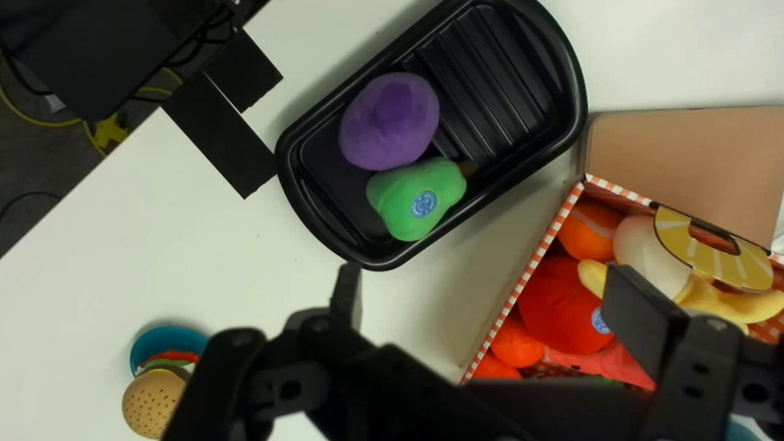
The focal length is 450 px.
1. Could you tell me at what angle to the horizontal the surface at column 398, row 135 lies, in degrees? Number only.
29
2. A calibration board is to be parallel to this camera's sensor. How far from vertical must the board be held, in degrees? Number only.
72
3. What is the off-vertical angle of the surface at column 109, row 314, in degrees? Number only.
90
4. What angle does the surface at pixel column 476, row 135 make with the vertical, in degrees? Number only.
88
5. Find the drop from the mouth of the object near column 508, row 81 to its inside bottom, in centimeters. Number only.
2.8
